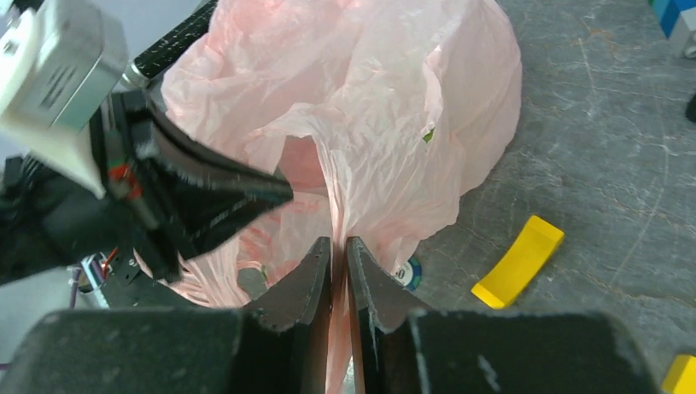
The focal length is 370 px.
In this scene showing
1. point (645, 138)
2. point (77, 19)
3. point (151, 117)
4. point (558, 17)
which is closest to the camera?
point (77, 19)

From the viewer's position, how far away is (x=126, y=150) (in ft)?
0.55

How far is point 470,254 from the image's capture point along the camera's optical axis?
1.020 feet

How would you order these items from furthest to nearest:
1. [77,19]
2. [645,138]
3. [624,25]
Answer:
[624,25]
[645,138]
[77,19]

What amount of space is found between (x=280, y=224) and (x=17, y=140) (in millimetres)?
192

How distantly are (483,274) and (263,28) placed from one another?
0.972 ft

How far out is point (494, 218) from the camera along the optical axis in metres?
0.31

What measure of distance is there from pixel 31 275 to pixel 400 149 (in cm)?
20.4

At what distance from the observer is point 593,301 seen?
0.865 feet

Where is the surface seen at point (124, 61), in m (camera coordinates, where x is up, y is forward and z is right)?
(0.051, 0.137, -0.084)

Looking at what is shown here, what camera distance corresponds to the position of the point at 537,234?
27.6 cm

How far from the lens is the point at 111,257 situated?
19.99 inches

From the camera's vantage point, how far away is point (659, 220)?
0.26 meters

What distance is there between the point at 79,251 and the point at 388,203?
0.16 metres

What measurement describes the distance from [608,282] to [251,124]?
0.29 m

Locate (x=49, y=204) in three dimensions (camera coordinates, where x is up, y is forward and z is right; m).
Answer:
(-0.004, 0.178, -0.147)

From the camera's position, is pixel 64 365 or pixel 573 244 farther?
pixel 573 244

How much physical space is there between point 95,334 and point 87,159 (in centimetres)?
15.4

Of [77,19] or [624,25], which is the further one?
[624,25]

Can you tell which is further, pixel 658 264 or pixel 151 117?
pixel 658 264

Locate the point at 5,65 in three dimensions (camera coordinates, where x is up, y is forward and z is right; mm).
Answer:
(45, 122, -116)

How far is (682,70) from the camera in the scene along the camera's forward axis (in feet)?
0.96

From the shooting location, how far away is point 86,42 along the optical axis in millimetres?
127
